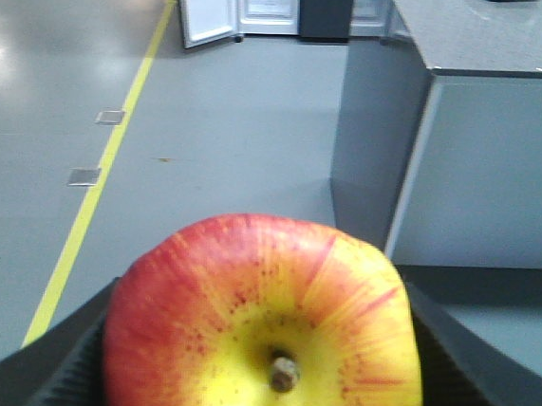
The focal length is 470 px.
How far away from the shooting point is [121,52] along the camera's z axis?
2.763 meters

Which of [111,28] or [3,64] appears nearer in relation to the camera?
[3,64]

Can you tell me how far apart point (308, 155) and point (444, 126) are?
3.706 ft

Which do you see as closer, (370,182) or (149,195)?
(370,182)

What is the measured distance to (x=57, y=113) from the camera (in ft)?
7.541

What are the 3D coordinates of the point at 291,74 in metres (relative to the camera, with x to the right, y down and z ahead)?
(0.116, -0.720, 2.609)

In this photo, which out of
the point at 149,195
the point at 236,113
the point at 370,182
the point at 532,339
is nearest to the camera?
the point at 370,182

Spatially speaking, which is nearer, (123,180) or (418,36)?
(418,36)

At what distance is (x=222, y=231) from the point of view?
9.3 centimetres

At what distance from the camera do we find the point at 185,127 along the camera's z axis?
2227 mm

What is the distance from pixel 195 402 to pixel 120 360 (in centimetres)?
1.6

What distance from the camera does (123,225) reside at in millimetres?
1763

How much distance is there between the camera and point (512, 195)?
1259 mm

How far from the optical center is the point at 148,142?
2137 mm

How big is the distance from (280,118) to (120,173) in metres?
0.812

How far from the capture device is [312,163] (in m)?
2.048

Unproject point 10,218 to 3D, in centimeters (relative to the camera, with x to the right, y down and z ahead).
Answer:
(-98.7, 5.9, 178.1)

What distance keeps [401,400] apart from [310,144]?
2.093 meters

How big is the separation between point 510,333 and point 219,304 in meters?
1.615

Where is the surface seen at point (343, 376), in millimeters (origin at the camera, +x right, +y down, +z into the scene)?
(13, 32, 86)

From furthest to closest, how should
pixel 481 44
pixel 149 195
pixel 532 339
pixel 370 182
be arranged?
pixel 149 195, pixel 532 339, pixel 370 182, pixel 481 44

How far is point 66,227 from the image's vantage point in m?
1.753
